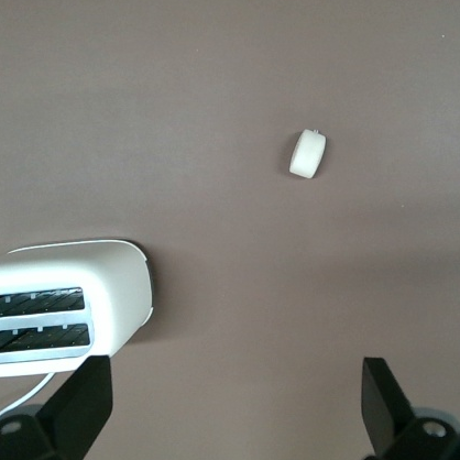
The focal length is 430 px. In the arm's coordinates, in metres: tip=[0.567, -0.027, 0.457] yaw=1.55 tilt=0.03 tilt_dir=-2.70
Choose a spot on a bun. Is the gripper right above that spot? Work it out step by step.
Bun: at (308, 155)
Where the gripper would land: (261, 245)
Error right in the picture ~ 0.067 m
Error up in the picture ~ 0.126 m
Picture right, in the arm's axes = (cos(yaw), sin(yaw)) = (cos(1.55), sin(1.55)) = (0.021, 1.000)
Picture up, in the arm's axes = (-sin(yaw), cos(yaw)) = (-1.000, 0.021)
Move = error right * picture right + error up * picture up = 0.067 * (0.021, 1.000) + 0.126 * (-1.000, 0.021) = (-0.125, 0.070) m
Target = tip + move = (0.567, -0.027) + (-0.125, 0.070) = (0.442, 0.043) m
Length of the move = sqrt((-0.125)**2 + 0.070**2) = 0.143 m
Lined up (within 0.02 m)? 0.143 >= 0.02, so no
